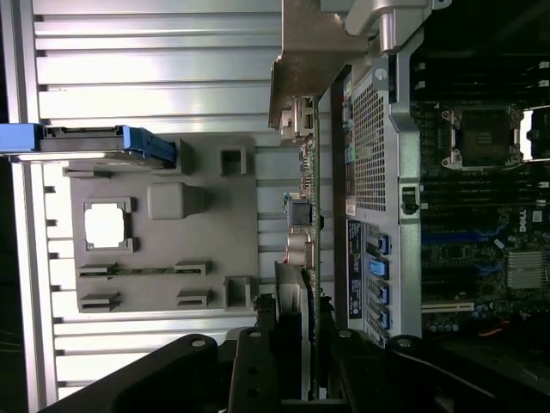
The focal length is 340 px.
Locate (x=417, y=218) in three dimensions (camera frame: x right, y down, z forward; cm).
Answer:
(10.5, 0.5, 24.6)

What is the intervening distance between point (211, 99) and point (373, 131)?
0.666 ft

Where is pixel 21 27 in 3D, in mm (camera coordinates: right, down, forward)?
(-297, -215, 395)

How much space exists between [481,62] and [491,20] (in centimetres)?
9.2

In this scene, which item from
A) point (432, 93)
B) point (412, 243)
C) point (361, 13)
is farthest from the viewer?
point (432, 93)

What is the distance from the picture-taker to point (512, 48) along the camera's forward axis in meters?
0.37

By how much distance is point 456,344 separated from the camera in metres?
0.39

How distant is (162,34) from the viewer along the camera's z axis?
0.40 meters

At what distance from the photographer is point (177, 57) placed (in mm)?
398

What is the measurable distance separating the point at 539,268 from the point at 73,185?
56.5cm

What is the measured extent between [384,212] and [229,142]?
208 millimetres

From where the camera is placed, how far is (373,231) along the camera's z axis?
1.194 ft

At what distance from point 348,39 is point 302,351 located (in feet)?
0.34

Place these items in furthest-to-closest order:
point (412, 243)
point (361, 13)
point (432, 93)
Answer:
point (432, 93) → point (361, 13) → point (412, 243)

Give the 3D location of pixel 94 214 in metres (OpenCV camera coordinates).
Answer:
(-0.204, 0.004, 0.383)

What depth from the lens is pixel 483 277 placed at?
40.5 cm

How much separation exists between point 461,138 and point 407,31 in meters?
0.20

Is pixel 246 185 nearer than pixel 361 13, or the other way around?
pixel 361 13

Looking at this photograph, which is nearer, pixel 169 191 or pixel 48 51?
pixel 169 191

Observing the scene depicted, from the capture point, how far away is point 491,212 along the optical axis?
40.0cm

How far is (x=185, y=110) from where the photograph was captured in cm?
40.2

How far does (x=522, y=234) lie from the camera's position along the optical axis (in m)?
0.40

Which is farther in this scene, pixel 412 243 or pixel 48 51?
pixel 48 51
